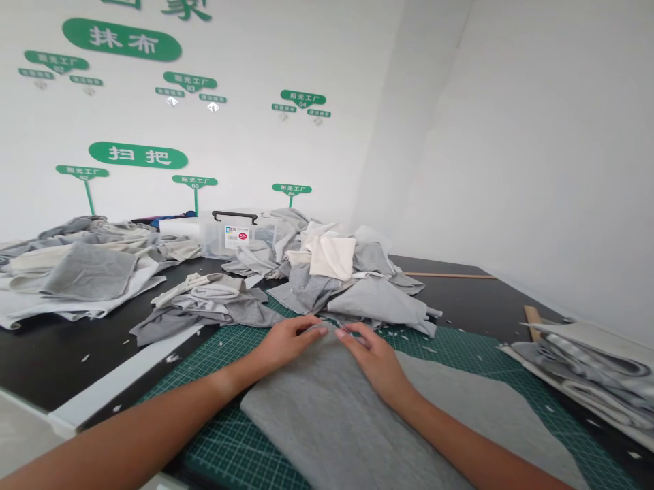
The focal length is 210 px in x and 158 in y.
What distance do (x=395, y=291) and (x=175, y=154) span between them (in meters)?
1.878

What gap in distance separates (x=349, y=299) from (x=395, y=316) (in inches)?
4.88

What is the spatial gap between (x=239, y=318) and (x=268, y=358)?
0.183 m

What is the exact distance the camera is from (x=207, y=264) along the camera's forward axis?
0.891 meters

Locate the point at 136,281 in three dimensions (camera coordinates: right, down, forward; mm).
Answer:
(-577, 150, 544)

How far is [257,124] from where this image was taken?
1.404 metres

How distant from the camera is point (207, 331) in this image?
0.425 m

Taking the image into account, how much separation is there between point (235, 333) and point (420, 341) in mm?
420

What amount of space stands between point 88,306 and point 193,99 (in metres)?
1.716

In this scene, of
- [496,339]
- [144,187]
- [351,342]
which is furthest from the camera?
[144,187]

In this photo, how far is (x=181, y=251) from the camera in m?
0.836

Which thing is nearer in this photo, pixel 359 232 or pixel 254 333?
pixel 254 333

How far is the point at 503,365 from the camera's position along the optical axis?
0.504 metres

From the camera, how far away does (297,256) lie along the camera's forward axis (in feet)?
2.093

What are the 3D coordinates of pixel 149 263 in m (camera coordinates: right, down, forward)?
(-0.631, 0.086, 0.646)

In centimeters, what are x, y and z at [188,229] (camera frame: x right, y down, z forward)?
(-74.2, -10.9, 100.9)

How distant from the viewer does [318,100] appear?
4.746 feet

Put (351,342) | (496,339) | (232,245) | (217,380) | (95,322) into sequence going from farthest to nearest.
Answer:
1. (232,245)
2. (496,339)
3. (95,322)
4. (351,342)
5. (217,380)

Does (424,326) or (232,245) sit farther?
(232,245)

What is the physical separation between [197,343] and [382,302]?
0.430m

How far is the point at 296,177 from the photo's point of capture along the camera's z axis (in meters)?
1.660

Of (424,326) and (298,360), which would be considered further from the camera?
(424,326)

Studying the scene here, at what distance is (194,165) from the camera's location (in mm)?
1468
